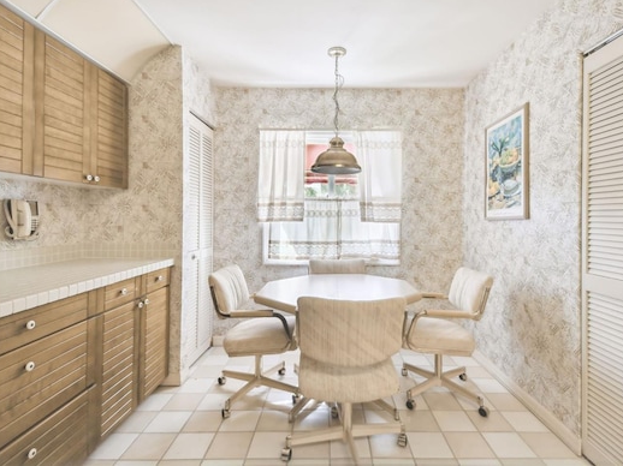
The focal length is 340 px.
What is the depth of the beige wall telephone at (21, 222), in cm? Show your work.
Edge pixels: (20, 199), (20, 240)
Real size parallel to the image plane: about 25.3 cm
Size in the image = 240 - 199 = 41 px
Distance from the camera = focal length * real size / size in the image = 340 * 25.3 / 41 = 209.8 cm
